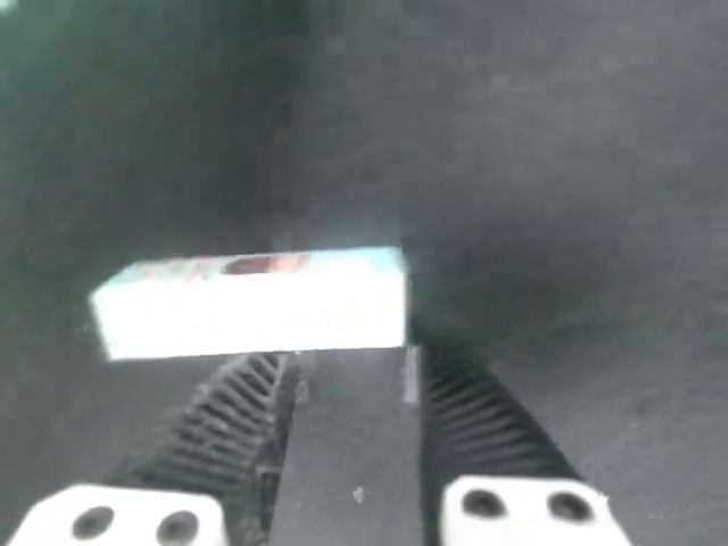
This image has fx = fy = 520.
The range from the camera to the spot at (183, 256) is 11 cm.
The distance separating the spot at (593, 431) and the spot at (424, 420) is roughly 6 cm.
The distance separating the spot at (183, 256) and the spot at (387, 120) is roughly 5 cm.
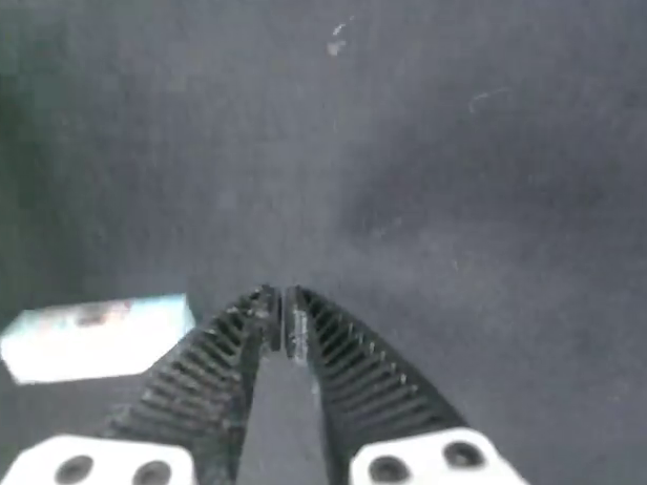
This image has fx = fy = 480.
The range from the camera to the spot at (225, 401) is 9 cm.
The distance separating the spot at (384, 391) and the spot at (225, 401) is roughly 3 cm.
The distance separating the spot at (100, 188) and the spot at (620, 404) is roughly 19 cm.
